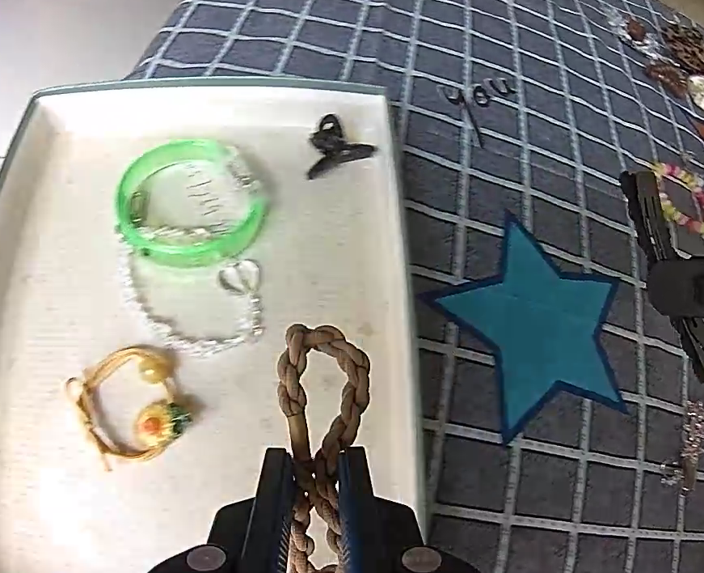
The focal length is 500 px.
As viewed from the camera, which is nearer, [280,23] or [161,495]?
[161,495]

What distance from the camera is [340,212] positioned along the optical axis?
0.262 meters

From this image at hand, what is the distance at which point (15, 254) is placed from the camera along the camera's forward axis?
220mm

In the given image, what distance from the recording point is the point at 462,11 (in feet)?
1.234

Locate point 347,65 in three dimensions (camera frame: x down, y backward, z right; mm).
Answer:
(-152, -319, -1)

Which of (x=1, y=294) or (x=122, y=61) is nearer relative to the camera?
(x=1, y=294)

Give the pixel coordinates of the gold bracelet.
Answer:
[129,401]

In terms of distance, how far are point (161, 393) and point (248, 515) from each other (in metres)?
0.138

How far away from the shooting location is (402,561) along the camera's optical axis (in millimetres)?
71

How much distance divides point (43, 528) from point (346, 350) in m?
0.168

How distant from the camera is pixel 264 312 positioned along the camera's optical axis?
231mm

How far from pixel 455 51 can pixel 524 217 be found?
151mm

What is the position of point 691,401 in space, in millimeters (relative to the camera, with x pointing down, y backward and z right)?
(68, -262, 222)

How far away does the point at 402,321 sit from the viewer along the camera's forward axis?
0.217 m

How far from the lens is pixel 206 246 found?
221 mm

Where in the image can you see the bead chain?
(191, 308)

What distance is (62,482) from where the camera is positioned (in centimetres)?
18.3

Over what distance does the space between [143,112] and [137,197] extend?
0.188 ft

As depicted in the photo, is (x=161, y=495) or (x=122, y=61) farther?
(x=122, y=61)
